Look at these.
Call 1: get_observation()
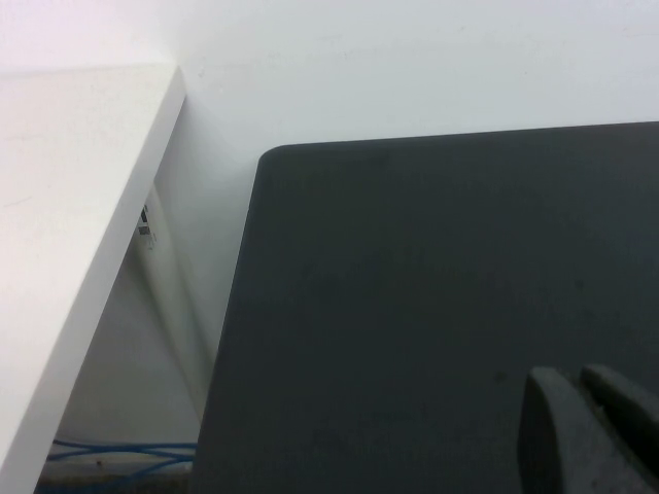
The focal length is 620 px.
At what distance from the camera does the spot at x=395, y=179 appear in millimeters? 637 mm.
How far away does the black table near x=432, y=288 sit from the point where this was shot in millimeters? 509 mm.
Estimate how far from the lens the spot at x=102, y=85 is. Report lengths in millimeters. 631 mm.
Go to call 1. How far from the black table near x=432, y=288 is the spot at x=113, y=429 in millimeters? 774 mm.
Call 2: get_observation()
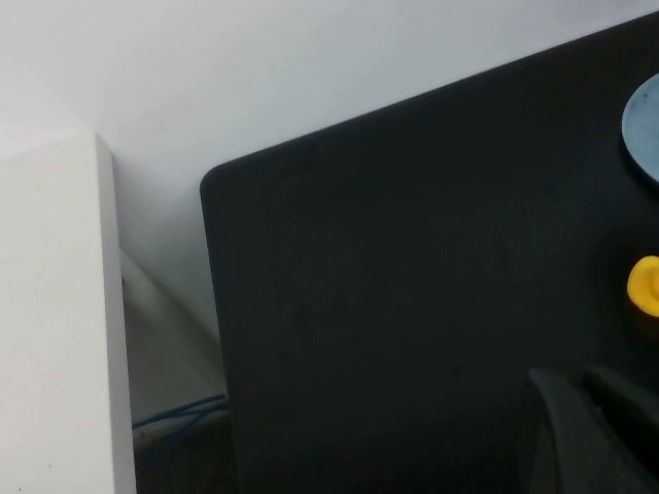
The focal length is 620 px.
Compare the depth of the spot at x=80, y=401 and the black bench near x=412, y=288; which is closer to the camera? The spot at x=80, y=401.
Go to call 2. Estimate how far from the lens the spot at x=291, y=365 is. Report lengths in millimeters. 580 mm.
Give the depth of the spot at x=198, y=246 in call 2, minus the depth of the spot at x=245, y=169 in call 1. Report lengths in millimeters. 123 mm.
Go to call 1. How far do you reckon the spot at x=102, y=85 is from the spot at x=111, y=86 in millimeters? 11 mm.
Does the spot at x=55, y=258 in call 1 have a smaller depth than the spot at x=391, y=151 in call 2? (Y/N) Y.
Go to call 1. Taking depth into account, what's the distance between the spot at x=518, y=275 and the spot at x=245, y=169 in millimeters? 355 mm.
